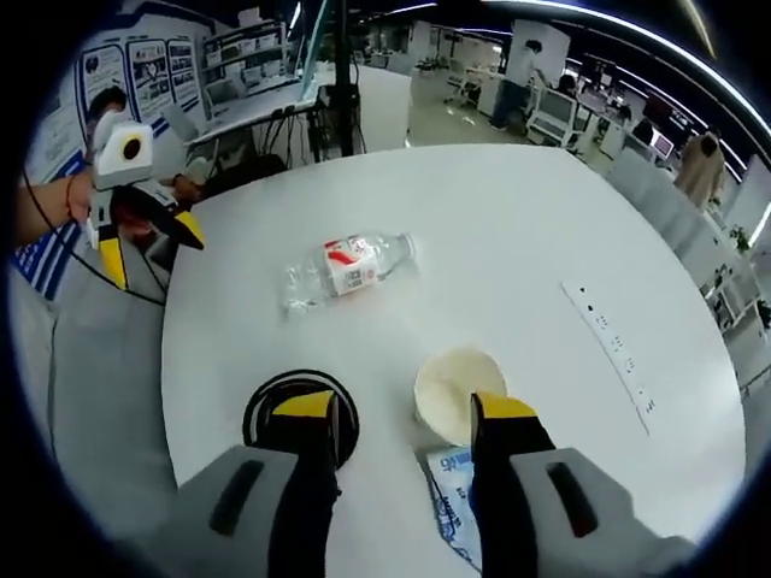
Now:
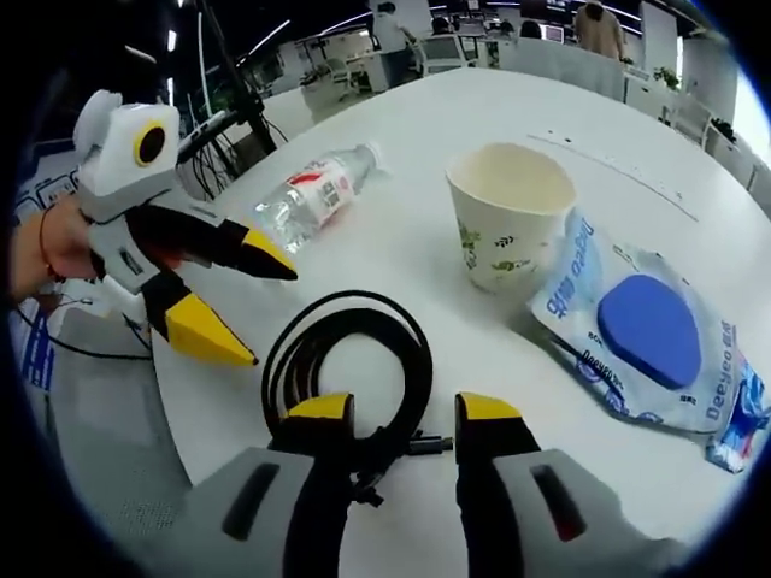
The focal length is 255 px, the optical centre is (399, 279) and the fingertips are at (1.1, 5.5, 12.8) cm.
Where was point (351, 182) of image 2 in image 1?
[378, 271]
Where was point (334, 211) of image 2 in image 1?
[353, 290]
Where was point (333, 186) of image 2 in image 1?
[360, 274]
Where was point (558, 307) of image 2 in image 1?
[449, 464]
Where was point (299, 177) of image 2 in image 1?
[336, 252]
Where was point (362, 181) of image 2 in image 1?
[393, 267]
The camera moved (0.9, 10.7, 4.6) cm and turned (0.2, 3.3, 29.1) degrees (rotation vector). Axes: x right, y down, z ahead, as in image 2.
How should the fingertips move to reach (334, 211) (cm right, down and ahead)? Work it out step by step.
Match in image 1: (353, 290)
Lens distortion: small
Corrected for the turn = (353, 290) rotated by (-0.2, -3.3, -29.1) degrees = (350, 316)
Disparity in y = 316 - 211 = 105 px
Pixels from centre = 316 - 279 = 37 px
Depth = (focal length * move down - pixels from centre * move ahead) / disparity = (255 * 10.7 - 37 * 4.6) / 105 = (2728.5 - 170.2) / 105 = 2558.3 / 105 = 24.4 cm
Right of the camera ~ -6.5 cm
Down from the camera ~ -6.8 cm
Offset = (right, down, depth) - fingertips = (-6.5, -6.8, 24.4) - (1.1, 5.5, 12.8) = (-7.6, -12.3, 11.6) cm
Between the fingers? no
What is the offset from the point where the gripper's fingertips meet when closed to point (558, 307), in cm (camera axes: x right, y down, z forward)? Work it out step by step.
Match in image 1: (449, 464)
Lens distortion: too large to triangulate
Estimated depth ~ 13.4 cm
Right of the camera ~ 9.8 cm
Down from the camera ~ 1.8 cm
Offset = (right, down, depth) - fingertips = (9.8, 1.8, 13.4) - (1.1, 5.5, 12.8) = (8.7, -3.7, 0.6) cm
Between the fingers? no
